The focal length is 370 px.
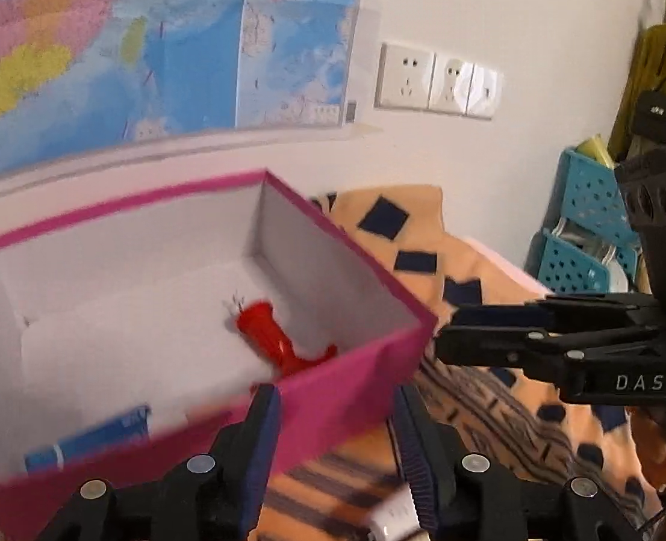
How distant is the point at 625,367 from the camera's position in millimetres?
98

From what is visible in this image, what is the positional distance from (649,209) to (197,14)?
0.376 meters

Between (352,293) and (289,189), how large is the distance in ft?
0.382

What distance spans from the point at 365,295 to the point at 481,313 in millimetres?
100

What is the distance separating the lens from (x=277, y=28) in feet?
1.053

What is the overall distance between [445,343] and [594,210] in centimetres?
79.5

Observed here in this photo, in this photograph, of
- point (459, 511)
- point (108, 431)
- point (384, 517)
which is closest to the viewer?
point (459, 511)

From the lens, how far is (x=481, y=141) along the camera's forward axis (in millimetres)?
565

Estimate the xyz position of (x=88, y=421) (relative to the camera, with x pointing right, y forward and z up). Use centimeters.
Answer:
(-18.9, 22.2, -11.2)

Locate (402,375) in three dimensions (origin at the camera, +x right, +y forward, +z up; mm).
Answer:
(46, 234, -68)

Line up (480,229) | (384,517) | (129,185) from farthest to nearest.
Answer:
1. (480,229)
2. (129,185)
3. (384,517)

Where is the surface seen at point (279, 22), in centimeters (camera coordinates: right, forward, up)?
(-5.5, 31.9, 25.7)

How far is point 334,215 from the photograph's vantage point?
1.476ft

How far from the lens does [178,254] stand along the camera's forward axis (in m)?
0.355

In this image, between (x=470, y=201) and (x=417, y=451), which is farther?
(x=470, y=201)

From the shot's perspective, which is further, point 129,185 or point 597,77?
point 597,77

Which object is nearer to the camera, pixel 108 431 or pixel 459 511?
pixel 459 511

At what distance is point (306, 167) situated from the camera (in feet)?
1.420

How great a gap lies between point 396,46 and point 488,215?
405 mm

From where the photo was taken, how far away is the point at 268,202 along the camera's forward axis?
0.371 meters

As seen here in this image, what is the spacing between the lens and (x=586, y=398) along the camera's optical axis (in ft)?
0.352

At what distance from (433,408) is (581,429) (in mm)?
150

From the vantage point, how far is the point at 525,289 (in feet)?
1.460
